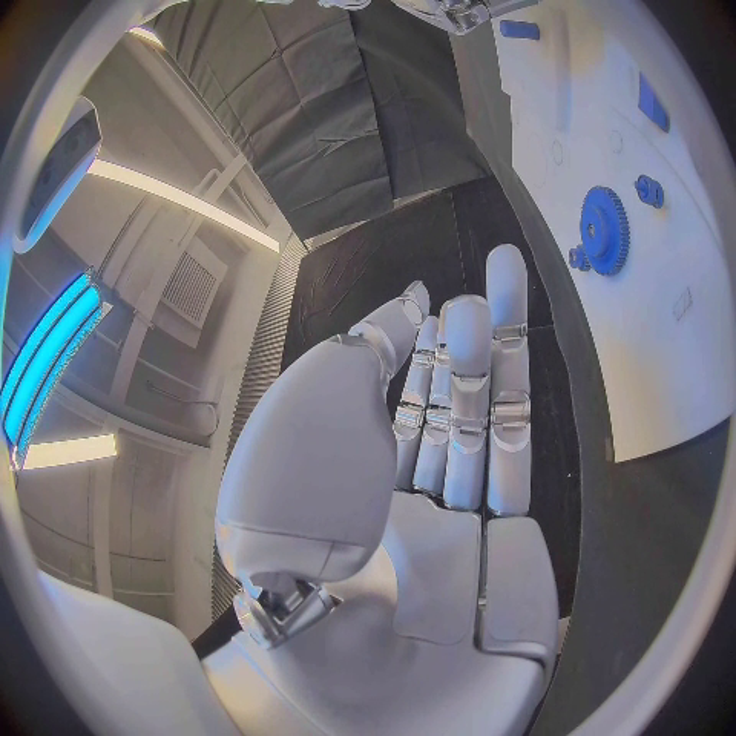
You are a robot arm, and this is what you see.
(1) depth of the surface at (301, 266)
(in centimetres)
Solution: about 139.1 centimetres
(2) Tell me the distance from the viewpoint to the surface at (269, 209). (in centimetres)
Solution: about 209.3 centimetres
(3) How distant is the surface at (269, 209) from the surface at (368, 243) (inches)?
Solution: about 74.6 inches
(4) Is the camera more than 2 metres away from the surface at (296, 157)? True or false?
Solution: false
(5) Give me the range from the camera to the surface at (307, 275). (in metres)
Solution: about 1.314 metres
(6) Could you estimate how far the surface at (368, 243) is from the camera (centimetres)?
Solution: about 110.9 centimetres
